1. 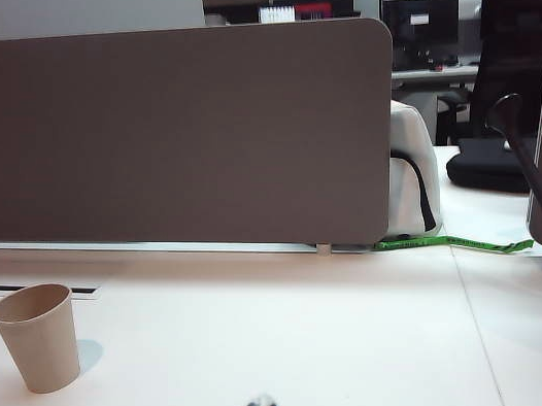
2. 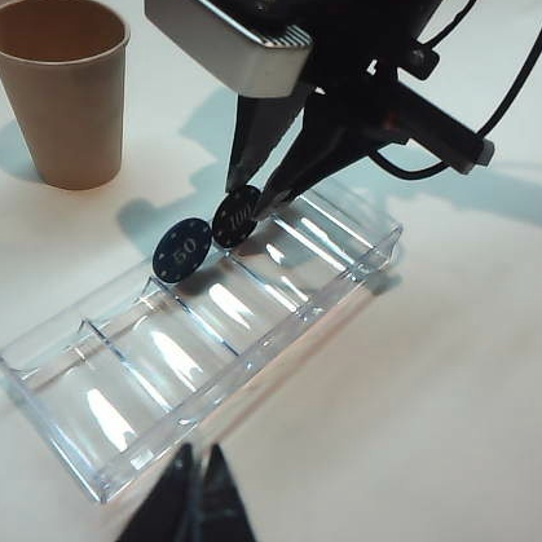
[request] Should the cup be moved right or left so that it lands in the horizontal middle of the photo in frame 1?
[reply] right
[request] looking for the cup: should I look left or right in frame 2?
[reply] left
